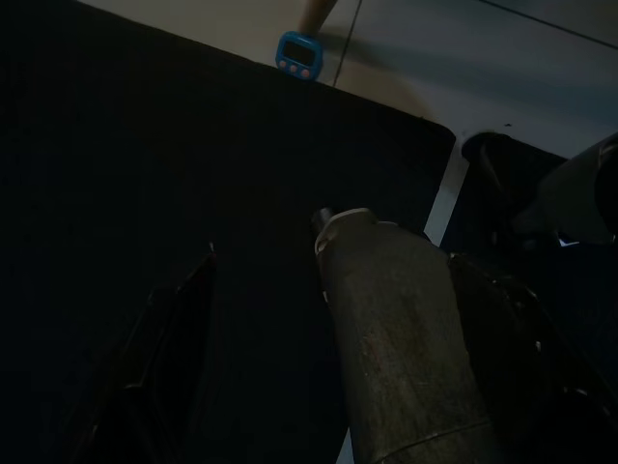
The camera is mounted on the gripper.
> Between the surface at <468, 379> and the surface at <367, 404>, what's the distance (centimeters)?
About 2.6 cm.
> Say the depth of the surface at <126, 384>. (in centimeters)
About 6.3 cm.
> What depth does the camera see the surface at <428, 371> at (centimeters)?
About 9.9 cm.
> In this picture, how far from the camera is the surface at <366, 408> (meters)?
About 0.101 m.
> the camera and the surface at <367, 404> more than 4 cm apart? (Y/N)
Y.
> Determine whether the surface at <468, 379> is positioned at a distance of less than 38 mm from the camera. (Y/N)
N.
